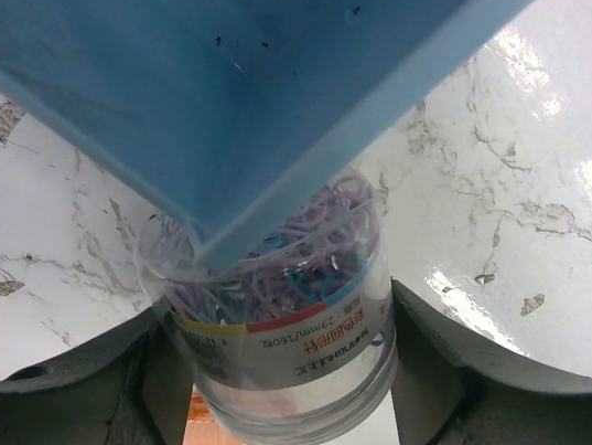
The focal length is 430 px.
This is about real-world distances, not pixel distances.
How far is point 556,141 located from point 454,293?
0.199 feet

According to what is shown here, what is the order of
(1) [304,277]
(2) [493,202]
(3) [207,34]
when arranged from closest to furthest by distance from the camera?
(1) [304,277], (3) [207,34], (2) [493,202]

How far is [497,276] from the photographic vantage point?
0.505 feet

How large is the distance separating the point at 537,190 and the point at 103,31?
0.129 metres

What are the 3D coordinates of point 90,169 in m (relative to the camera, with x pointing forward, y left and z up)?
(0.128, 0.061, 0.016)

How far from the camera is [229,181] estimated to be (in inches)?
2.44

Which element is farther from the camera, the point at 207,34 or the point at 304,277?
the point at 207,34

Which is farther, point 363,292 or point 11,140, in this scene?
point 11,140

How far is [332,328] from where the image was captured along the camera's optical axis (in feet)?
0.290

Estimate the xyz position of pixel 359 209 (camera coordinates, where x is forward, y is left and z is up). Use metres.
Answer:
(0.094, -0.014, 0.003)

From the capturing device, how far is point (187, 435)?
172mm

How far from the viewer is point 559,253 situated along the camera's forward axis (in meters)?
0.150

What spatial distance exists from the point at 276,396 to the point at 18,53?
7.9 centimetres

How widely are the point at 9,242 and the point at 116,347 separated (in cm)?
7.9

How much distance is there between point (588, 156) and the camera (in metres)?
0.132

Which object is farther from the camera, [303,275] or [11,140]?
[11,140]

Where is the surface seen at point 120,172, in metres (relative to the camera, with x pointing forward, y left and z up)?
(0.054, 0.022, 0.006)

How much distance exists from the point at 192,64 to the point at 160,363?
2.66 inches

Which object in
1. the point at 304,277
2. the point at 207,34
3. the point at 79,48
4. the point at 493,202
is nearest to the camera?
the point at 79,48

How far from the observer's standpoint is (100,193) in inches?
5.21

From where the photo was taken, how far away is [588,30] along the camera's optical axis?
0.375 ft

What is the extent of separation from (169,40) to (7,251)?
0.320ft

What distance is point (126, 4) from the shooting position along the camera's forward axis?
85mm
